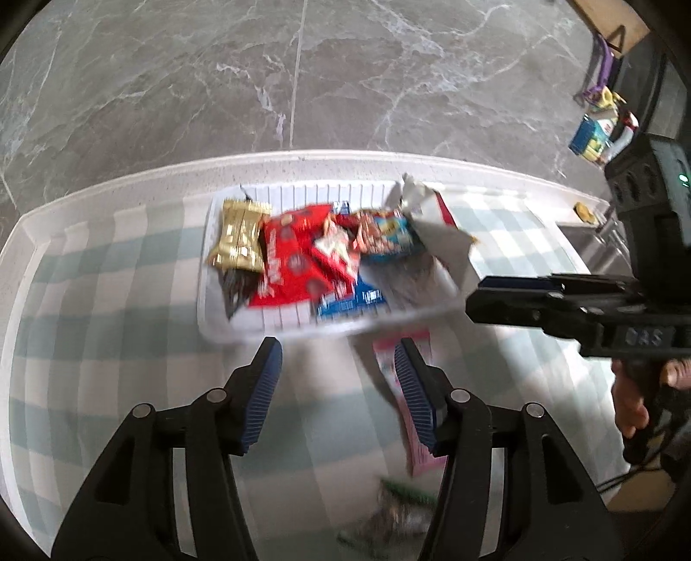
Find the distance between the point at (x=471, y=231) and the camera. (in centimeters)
35.3 centimeters

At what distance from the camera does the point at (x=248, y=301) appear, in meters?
0.221 meters

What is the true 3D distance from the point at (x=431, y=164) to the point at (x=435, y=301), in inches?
8.5 inches

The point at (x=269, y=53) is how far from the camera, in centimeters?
19.3 centimeters

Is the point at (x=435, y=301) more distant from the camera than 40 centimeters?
No

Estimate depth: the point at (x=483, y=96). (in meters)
0.276 meters

